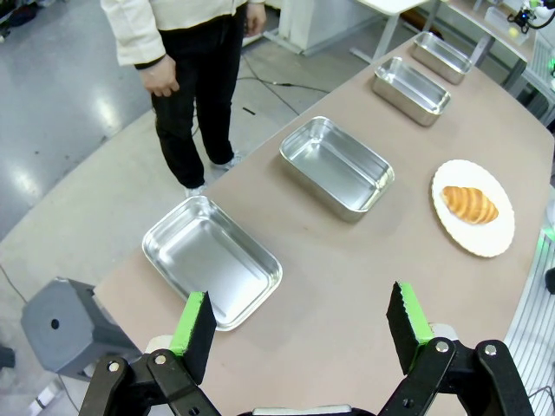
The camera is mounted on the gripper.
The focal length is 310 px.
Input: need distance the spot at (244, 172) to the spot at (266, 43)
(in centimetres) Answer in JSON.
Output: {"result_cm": 204}
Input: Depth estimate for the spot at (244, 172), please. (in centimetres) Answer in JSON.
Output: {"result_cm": 55}
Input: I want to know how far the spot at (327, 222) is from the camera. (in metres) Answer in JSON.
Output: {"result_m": 0.53}
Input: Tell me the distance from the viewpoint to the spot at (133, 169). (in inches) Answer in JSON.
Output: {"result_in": 58}
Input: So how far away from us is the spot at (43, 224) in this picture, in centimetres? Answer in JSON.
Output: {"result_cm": 127}
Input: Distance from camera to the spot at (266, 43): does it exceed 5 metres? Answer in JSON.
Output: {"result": false}
